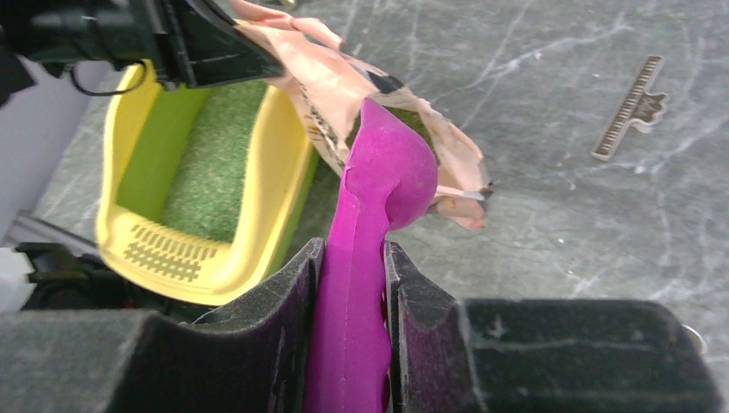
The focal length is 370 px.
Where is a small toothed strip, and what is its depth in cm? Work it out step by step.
Pixel: (632, 107)
Edge pixels: (622, 103), (655, 122)
Span in pixels = √((655 - 622)² + (122 - 103)²) = 38 px
Real span ≈ 4.4 cm
Depth = focal length × real span / span in pixels = 370 × 4.4 / 38 = 42.8 cm
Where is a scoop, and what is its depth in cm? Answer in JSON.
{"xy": [382, 172], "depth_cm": 17.1}
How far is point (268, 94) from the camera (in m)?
0.417
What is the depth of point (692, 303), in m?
0.385
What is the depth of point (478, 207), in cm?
45.0
